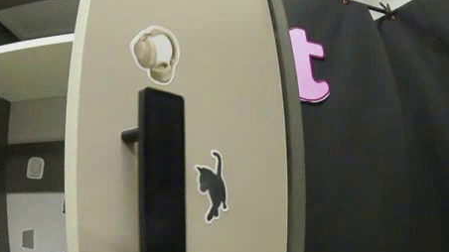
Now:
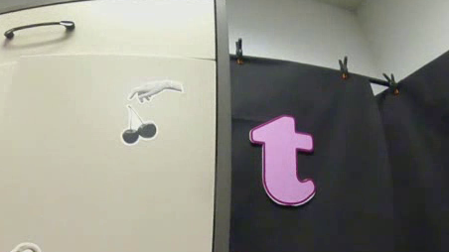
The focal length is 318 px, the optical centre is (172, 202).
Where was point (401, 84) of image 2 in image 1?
[396, 12]
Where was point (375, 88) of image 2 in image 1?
[374, 14]
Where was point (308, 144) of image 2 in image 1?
[319, 52]
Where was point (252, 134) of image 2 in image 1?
hidden
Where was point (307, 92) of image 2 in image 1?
[313, 13]
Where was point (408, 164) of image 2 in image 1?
[410, 76]
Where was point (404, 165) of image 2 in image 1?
[406, 77]
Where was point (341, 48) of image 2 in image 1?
out of view
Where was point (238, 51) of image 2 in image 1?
out of view
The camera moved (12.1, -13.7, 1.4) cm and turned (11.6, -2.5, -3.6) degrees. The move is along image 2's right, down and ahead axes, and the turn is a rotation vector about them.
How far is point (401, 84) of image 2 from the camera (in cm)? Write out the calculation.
Same point in image 1: (396, 12)
Lens distortion: too large to triangulate
Depth by eye ≈ 86.3 cm
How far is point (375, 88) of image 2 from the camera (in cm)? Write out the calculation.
Same point in image 1: (374, 14)
Lens distortion: too large to triangulate
Depth by eye ≈ 97.7 cm
